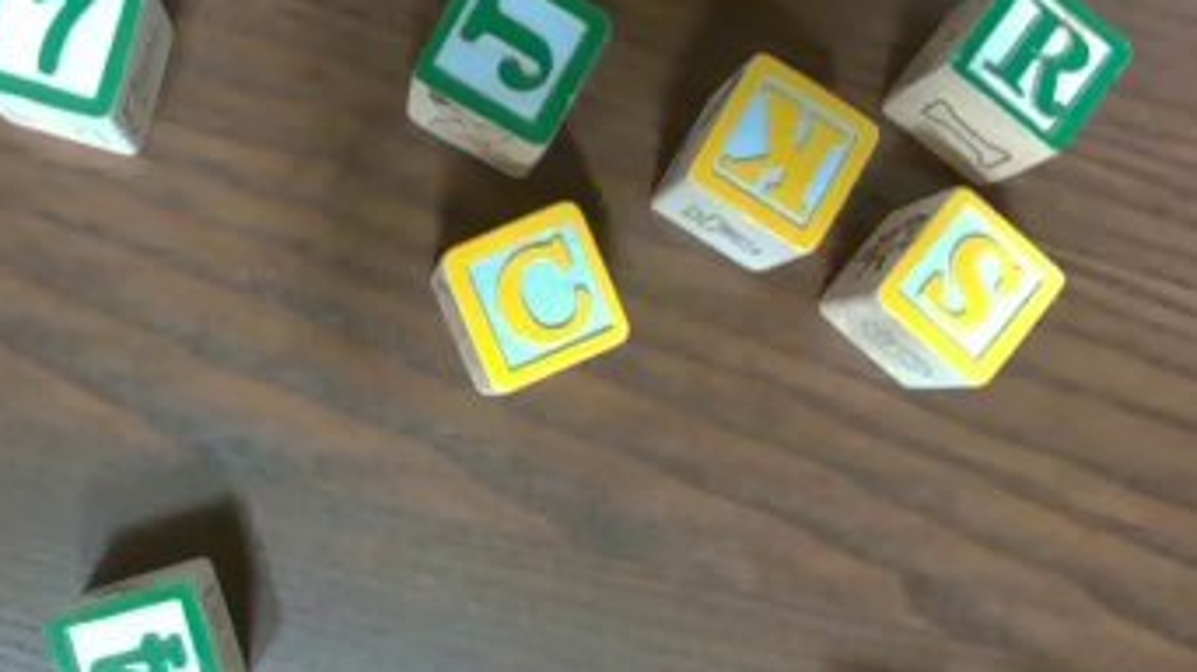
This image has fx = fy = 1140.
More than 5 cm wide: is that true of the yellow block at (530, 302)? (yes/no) no
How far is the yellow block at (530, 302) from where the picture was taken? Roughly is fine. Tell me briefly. 22 cm from the camera.
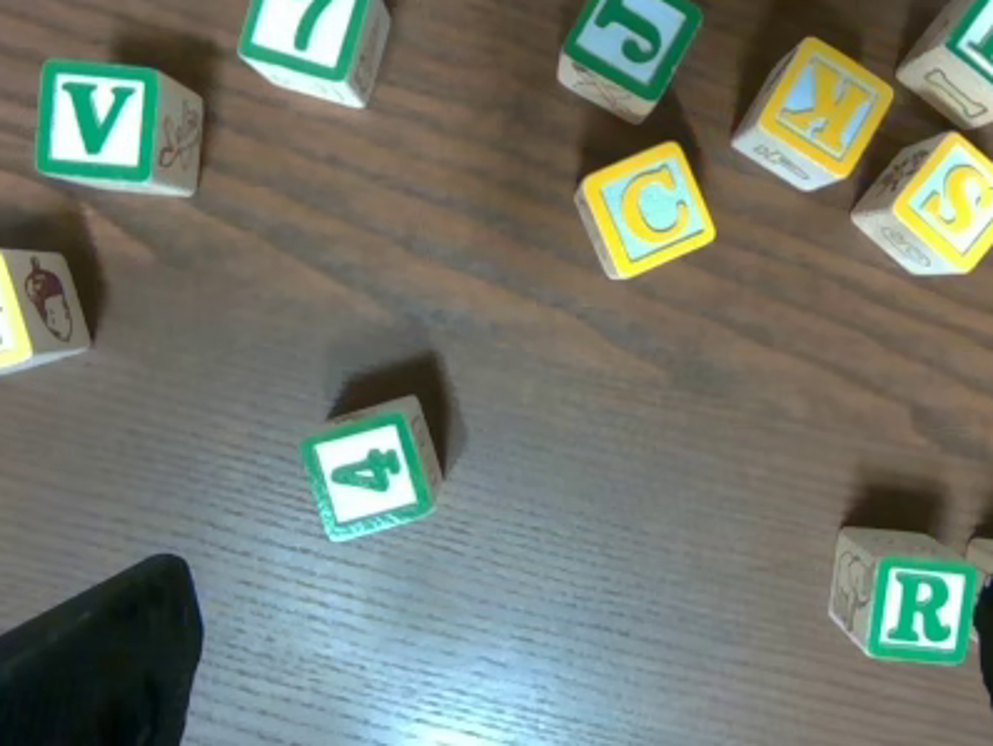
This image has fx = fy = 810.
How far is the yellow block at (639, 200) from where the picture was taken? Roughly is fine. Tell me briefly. 22 cm from the camera.
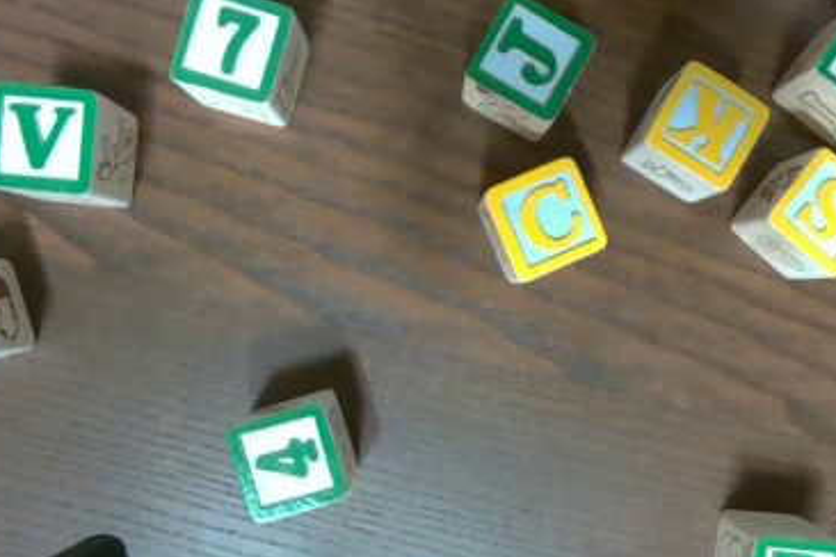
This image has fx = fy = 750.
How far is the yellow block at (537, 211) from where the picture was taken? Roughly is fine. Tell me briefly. 22 cm from the camera.
